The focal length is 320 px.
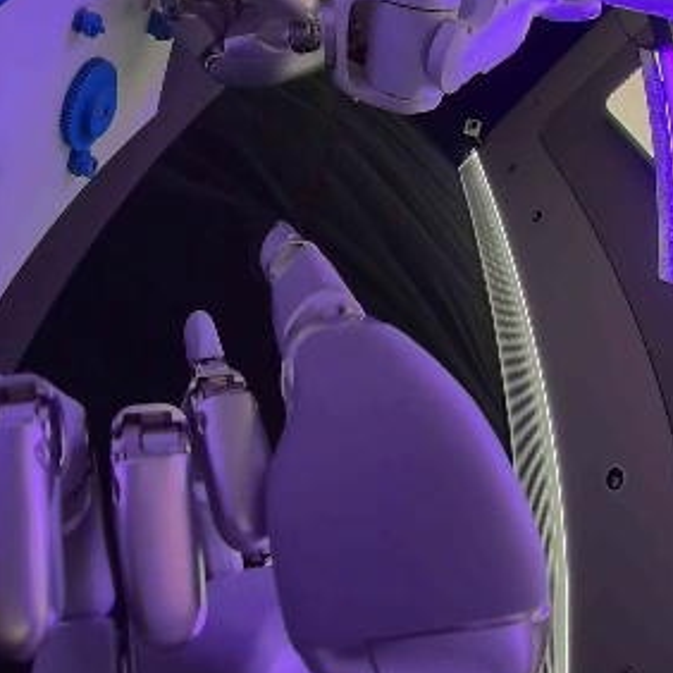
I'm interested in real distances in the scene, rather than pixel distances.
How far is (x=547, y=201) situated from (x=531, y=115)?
997 millimetres

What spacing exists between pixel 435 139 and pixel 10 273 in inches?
138.92

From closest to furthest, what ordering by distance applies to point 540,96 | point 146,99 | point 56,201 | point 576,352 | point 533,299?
point 56,201 → point 146,99 → point 576,352 → point 533,299 → point 540,96

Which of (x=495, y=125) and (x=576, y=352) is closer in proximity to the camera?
(x=576, y=352)

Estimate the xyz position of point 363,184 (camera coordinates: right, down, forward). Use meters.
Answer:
(0.127, -0.529, 1.369)

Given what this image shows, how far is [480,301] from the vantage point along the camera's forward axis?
179.0 centimetres

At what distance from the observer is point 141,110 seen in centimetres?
28.5

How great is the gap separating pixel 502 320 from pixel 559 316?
0.35 m

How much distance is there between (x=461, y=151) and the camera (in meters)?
3.09

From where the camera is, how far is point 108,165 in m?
0.28

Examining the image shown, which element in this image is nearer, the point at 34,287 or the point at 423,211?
the point at 34,287

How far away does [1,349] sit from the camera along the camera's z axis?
7.33 inches

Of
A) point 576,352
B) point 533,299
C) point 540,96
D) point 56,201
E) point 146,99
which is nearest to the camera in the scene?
point 56,201

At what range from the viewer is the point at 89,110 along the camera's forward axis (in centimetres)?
17.0

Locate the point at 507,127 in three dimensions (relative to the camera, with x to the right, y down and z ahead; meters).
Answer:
(1.633, -1.584, 2.656)

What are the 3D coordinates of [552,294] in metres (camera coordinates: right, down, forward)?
(1.218, -0.209, 1.622)

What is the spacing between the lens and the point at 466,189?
2.87 meters

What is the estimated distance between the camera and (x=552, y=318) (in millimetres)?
1558

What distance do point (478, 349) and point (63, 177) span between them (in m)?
1.57

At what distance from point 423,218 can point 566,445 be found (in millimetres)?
1134

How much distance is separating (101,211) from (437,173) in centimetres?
262.7

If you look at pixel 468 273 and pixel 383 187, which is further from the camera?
pixel 468 273

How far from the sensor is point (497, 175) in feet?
8.32
